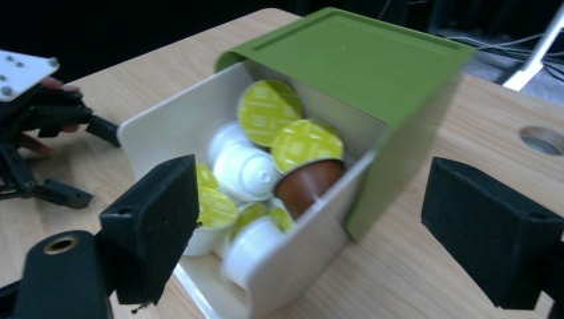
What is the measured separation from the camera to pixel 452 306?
0.208 m

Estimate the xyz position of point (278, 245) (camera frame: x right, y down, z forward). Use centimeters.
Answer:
(-0.1, 3.9, 13.1)

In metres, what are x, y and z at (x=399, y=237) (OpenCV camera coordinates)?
(0.101, 0.067, 0.247)

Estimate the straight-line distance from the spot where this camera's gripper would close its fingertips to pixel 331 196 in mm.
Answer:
36

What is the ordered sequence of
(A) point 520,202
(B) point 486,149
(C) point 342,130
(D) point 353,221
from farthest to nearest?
(B) point 486,149 > (C) point 342,130 > (D) point 353,221 > (A) point 520,202

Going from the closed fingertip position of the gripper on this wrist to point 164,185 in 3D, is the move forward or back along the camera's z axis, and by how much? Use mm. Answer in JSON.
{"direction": "back", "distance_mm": 42}

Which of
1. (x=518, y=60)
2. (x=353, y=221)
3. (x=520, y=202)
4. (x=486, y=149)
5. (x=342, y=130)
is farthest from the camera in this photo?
(x=518, y=60)

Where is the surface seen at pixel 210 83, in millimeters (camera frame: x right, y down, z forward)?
(-53, -57, 217)

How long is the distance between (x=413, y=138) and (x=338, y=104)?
0.056 meters

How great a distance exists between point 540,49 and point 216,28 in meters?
1.578

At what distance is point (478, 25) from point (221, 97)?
6.843ft

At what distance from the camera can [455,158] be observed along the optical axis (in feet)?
1.009

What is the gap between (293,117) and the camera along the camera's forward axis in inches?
9.29

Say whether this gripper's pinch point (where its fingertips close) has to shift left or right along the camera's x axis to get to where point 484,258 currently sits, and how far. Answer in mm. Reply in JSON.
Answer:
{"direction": "right", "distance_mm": 40}

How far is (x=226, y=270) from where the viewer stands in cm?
17.4

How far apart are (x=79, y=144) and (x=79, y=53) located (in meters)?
0.441

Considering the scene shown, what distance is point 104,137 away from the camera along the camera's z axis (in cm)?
33.0

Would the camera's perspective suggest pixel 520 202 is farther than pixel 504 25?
No

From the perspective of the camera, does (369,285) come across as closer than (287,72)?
No

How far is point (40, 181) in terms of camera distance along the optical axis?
0.308 metres

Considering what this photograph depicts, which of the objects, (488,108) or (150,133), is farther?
(488,108)

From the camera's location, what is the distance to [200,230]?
0.562 ft

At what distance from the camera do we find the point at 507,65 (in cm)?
142.6

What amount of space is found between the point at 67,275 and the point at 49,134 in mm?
352

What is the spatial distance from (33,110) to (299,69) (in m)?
0.261

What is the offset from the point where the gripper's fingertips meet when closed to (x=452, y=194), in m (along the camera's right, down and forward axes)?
(0.038, 0.003, -0.034)

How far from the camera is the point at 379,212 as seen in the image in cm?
24.9
